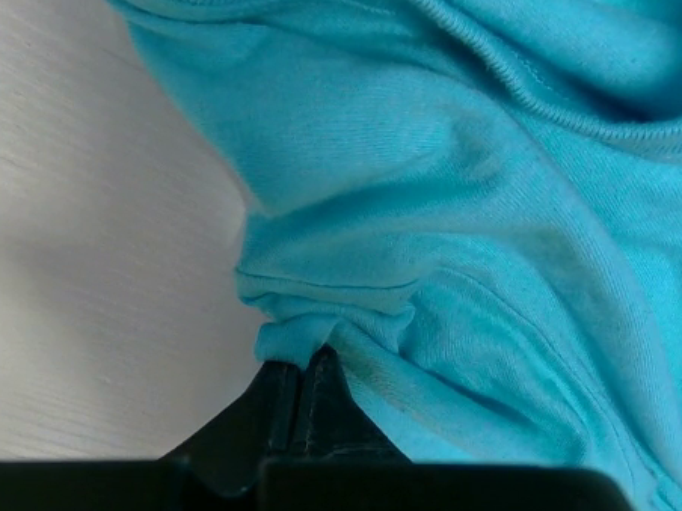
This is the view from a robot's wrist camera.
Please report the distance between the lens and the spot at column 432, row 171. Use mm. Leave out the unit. 128
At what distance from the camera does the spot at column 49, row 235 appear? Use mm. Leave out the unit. 123
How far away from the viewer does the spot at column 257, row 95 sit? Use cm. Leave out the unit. 11.7
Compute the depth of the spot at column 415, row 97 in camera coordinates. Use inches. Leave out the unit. 4.8
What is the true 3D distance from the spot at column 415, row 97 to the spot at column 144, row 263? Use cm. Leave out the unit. 6.8
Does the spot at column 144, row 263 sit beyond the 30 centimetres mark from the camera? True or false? False
